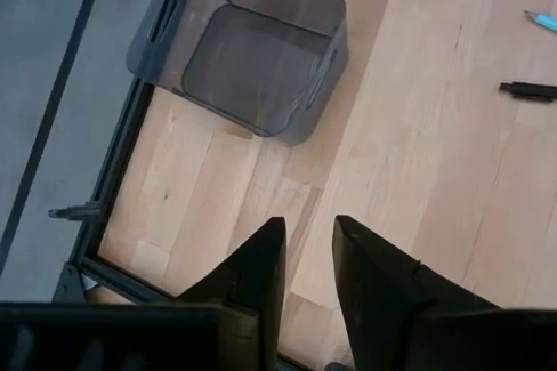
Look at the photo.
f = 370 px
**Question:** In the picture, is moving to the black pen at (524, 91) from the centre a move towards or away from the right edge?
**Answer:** towards

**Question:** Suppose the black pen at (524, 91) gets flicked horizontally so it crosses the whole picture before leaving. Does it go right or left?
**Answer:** left

